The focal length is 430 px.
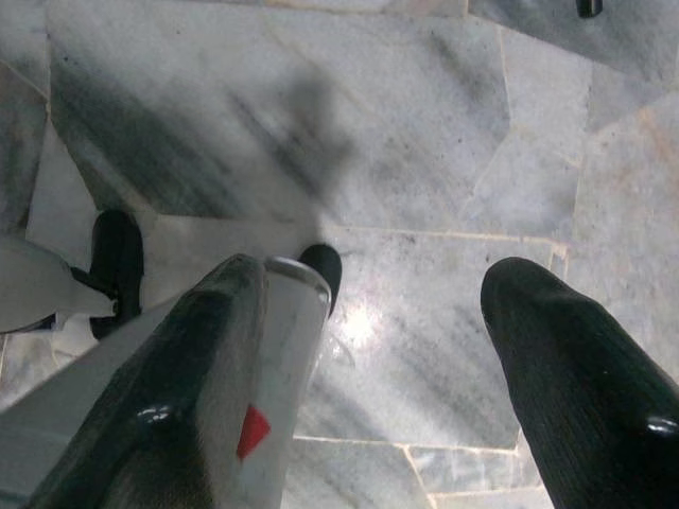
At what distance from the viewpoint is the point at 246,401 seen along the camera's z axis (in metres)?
0.086

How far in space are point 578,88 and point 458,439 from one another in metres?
0.546

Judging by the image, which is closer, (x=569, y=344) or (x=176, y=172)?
(x=569, y=344)

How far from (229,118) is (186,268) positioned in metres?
0.231

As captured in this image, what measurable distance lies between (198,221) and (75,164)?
0.201 m

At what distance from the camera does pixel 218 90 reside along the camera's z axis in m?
0.622

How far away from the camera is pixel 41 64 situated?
0.625m

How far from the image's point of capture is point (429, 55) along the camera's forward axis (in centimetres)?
61.6

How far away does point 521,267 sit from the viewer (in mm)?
92

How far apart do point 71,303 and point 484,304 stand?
47.9 cm

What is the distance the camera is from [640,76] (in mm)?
621

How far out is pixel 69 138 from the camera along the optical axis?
631 millimetres

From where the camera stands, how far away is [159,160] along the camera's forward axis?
24.82 inches

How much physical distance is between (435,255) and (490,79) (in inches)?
10.49

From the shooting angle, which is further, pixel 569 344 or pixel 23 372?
pixel 23 372

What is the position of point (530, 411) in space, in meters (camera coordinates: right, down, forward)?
(0.035, 0.030, 0.079)

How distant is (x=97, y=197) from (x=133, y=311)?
0.181 meters

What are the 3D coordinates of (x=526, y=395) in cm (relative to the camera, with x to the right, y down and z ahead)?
(3.5, 2.7, 8.0)

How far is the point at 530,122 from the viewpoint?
0.620m

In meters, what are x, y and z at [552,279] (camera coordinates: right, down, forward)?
(0.042, 0.006, 0.084)

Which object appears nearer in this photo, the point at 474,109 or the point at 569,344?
the point at 569,344
